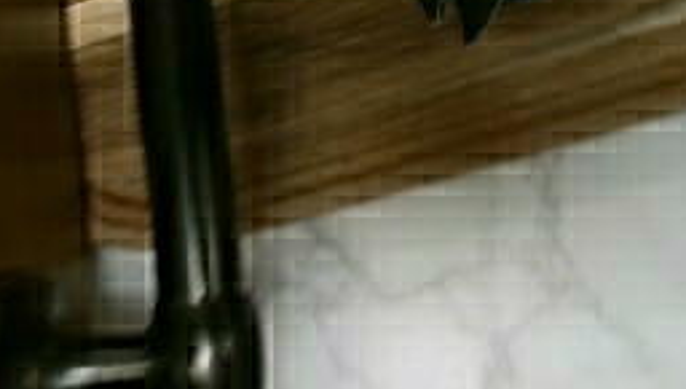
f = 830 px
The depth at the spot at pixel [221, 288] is 7.8 in.
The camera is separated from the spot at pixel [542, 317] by 10.8 in.
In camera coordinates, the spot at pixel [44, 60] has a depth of 9.9 in.
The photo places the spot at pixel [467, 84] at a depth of 10.5 in.
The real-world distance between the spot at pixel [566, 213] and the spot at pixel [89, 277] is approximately 6.2 in.
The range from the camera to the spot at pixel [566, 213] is 10.8 in.
